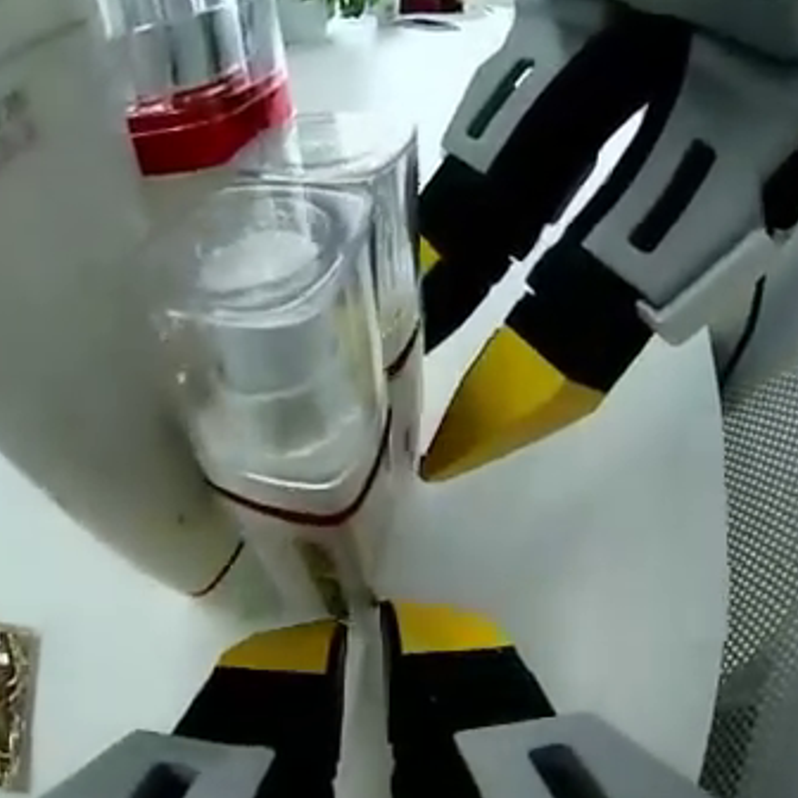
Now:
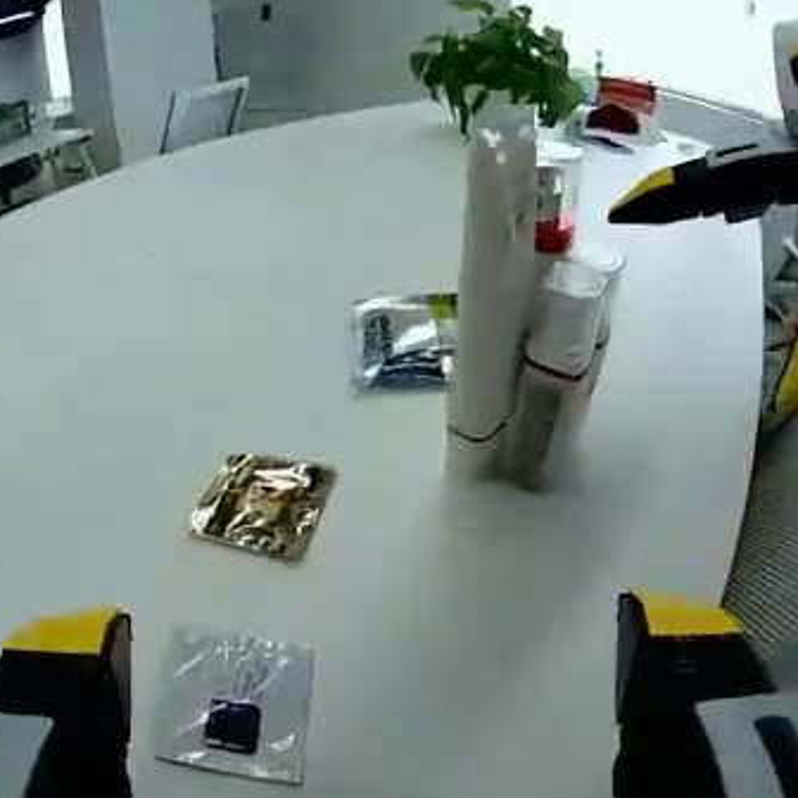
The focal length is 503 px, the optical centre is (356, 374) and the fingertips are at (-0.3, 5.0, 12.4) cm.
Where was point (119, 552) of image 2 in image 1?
out of view
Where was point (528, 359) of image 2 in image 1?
[215, 483]
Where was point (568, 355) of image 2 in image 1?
[298, 465]
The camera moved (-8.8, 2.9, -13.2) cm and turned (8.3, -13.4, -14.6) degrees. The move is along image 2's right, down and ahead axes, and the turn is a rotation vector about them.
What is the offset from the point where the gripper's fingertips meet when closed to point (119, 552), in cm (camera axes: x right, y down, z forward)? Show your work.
Match in image 1: out of view, so can't triangulate
Depth by eye ≈ 23.0 cm
Right of the camera ≈ -12.3 cm
Down from the camera ≈ 9.3 cm
From the fingertips = (right, down, depth) − fingertips = (-12.3, 9.3, 23.0) − (-0.3, 5.0, 12.4) = (-12.0, 4.3, 10.6) cm
Is that point where the fingertips would close? no
